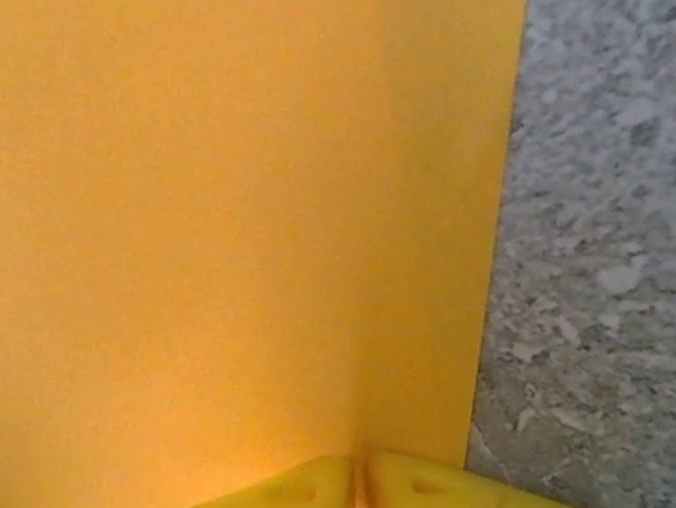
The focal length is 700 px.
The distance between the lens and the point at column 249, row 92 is 7.1 centimetres.
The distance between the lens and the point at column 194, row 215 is 8.1 centimetres.
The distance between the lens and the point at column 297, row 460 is 9.3 centimetres.
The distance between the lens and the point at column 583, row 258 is 6.2 centimetres.
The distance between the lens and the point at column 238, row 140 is 7.5 centimetres.
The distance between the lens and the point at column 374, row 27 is 6.3 centimetres.
